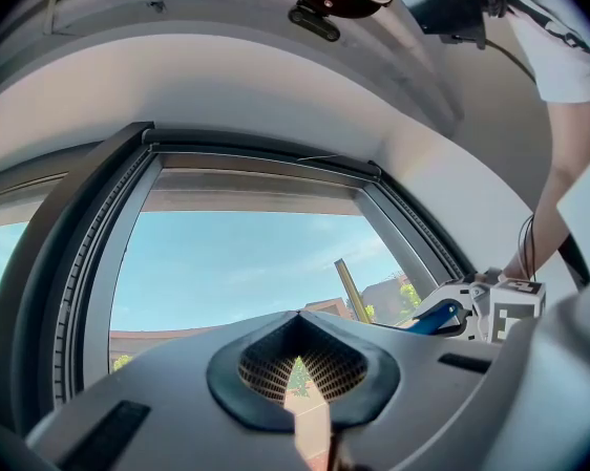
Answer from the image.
The picture puts pixel (180, 357) at a depth of 4.8 cm.
Pixel (279, 365) has a depth from the camera of 8.1 cm.
The camera sees pixel (203, 131) at a depth of 31.8 cm.
